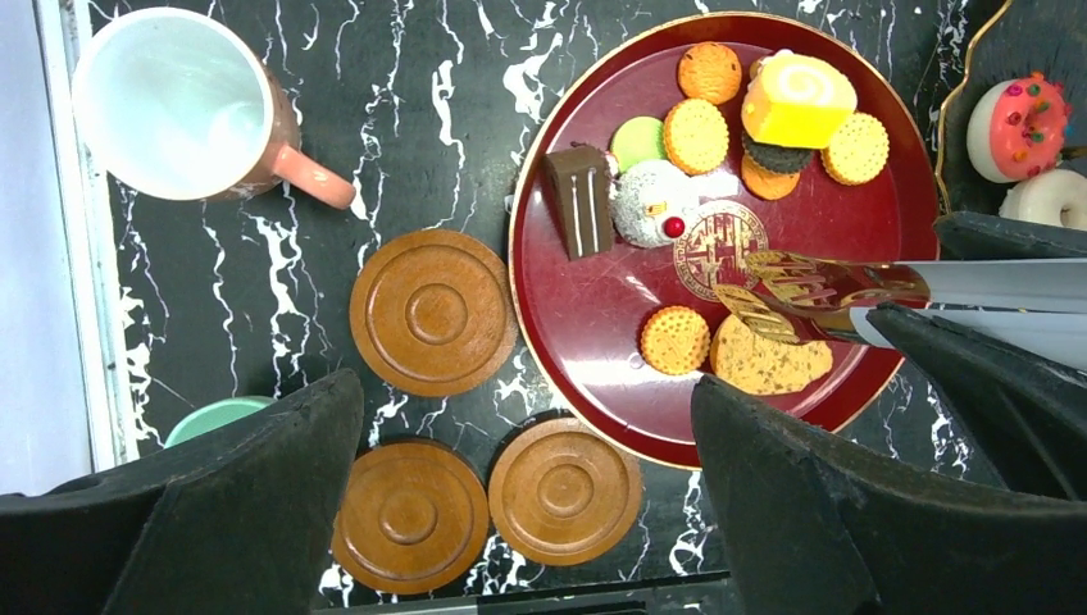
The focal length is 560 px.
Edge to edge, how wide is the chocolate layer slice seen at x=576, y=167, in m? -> 0.031 m
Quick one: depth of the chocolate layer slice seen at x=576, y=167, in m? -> 0.321 m
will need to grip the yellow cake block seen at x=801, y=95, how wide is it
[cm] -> 6.2 cm
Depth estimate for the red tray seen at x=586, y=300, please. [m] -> 0.378 m
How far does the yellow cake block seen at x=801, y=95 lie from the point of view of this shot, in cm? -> 32.9 cm
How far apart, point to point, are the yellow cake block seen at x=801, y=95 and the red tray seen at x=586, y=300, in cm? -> 18.1 cm
